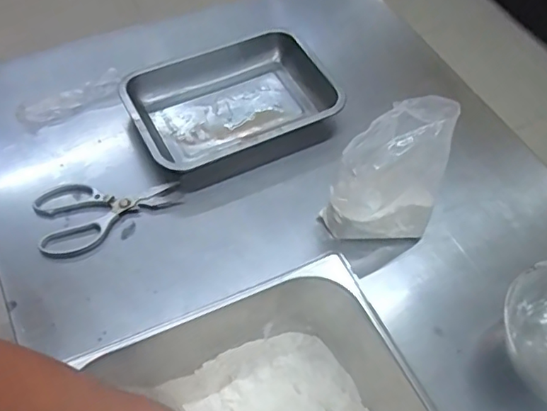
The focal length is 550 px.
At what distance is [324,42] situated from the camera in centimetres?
106.7

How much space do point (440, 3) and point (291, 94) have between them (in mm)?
1775

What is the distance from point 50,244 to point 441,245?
1.734 ft

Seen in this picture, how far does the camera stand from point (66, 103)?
855mm

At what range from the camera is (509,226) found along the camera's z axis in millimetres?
800

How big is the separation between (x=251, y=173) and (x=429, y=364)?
0.36 metres

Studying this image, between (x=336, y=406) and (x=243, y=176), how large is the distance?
34.9 centimetres

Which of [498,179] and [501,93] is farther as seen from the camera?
[501,93]

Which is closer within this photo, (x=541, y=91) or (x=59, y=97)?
(x=59, y=97)

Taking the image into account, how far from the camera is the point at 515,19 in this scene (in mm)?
2203

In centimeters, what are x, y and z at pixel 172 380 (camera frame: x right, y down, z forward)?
(-11.2, 19.5, 61.0)

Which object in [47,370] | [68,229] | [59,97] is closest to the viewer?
[47,370]

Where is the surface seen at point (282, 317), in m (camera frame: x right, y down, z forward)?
(0.010, 0.126, 0.614)

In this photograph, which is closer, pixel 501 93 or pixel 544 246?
pixel 544 246

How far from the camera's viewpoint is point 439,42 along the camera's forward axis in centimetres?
230.9

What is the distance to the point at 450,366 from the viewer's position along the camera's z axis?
669mm

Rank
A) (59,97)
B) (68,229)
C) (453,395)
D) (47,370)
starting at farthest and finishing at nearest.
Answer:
(59,97) > (68,229) > (453,395) > (47,370)

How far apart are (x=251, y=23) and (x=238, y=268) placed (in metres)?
0.49

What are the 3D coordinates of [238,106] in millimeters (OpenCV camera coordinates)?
(-56, -160, 889)

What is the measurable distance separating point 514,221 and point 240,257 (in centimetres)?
40.8

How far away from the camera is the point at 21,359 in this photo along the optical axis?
39.5 centimetres

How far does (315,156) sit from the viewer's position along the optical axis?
0.83 m

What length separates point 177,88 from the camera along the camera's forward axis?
2.870 feet
